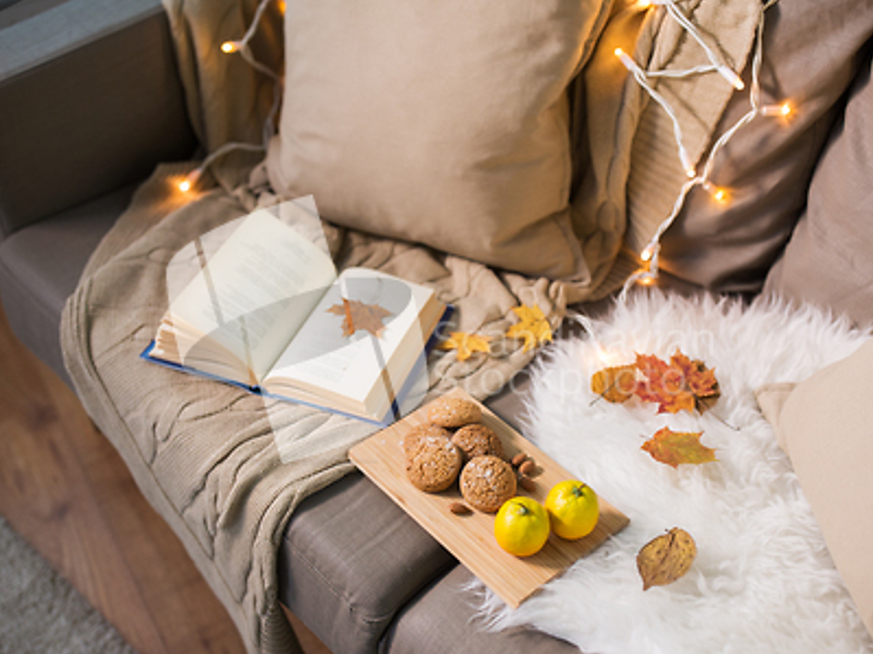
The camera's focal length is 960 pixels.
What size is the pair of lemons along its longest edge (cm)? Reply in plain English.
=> Based on the photo, the length of the pair of lemons is estimated at 9.9 cm.
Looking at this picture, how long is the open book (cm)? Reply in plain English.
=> The longest measurement of the open book is around 28.7 cm.
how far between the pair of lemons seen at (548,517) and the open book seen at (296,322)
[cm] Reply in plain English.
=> From the pair of lemons seen at (548,517) to the open book seen at (296,322) it is 36.6 cm.
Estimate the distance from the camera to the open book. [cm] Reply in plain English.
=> In this image, the depth of the open book is roughly 106.6 cm.
